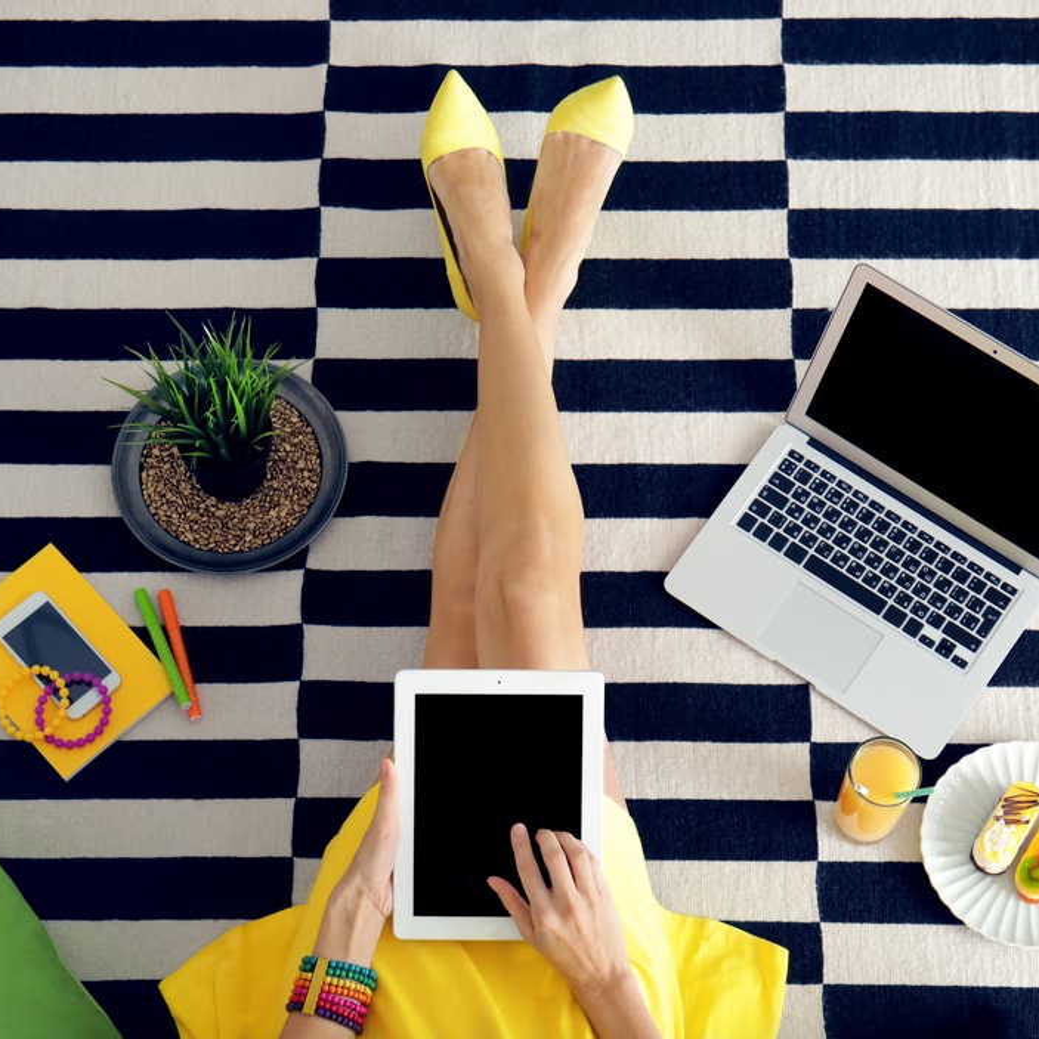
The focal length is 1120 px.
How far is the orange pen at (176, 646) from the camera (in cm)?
129.0
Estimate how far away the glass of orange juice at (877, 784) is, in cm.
118.1
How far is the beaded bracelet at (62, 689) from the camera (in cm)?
127.1
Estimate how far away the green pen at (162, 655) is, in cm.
128.4
